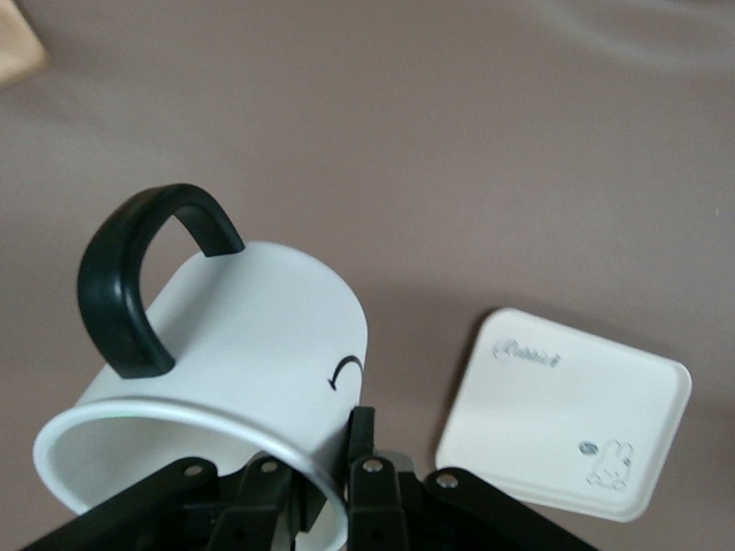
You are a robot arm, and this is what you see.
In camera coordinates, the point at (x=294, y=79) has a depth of 46 cm.
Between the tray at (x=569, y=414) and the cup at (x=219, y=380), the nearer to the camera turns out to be the cup.
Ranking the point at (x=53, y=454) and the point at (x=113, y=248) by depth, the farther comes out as the point at (x=53, y=454).
